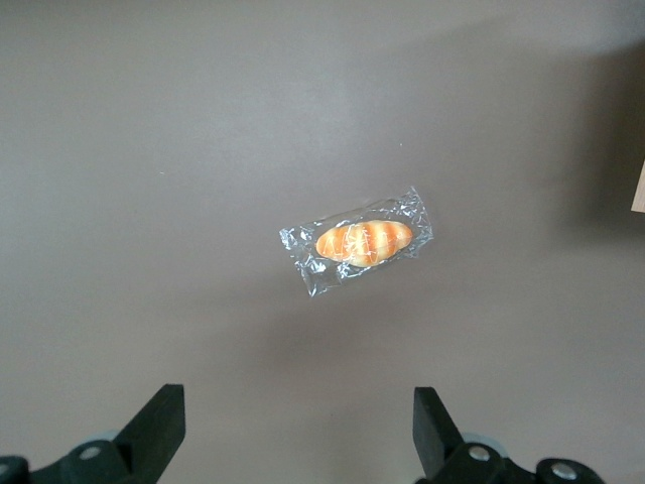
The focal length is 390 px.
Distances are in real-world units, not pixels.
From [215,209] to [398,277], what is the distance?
282mm

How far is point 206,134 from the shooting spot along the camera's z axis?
54.0cm

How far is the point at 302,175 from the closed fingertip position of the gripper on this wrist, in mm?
417

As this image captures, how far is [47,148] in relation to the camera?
0.54 m

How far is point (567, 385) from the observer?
60.2 cm

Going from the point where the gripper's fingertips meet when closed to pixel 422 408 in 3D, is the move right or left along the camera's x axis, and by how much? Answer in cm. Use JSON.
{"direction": "right", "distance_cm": 4.6}

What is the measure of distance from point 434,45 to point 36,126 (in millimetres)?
555

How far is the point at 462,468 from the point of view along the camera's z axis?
0.10 meters

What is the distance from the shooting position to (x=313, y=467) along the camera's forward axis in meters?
0.61

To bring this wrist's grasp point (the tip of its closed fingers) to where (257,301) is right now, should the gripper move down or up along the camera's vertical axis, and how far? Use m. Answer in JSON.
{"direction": "down", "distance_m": 0.028}

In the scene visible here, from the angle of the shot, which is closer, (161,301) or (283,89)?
(283,89)

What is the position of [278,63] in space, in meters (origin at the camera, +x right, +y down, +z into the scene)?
(-0.063, -0.250, 0.528)

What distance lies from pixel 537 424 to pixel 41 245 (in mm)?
793

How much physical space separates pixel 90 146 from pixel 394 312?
49.0 cm

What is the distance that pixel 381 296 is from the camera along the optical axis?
0.58 metres

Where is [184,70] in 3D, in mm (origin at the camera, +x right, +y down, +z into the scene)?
(-190, -240, 526)

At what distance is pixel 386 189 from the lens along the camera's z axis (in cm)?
55.6

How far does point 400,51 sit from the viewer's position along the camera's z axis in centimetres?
53.0

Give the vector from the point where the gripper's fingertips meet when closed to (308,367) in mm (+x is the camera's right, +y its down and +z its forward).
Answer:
(-13, 129, 426)

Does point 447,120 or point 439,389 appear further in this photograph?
point 439,389

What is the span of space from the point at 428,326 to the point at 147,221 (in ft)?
1.43

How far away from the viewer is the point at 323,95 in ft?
1.76

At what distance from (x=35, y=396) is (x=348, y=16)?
715 mm

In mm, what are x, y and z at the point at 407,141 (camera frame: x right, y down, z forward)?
(115, -148, 548)
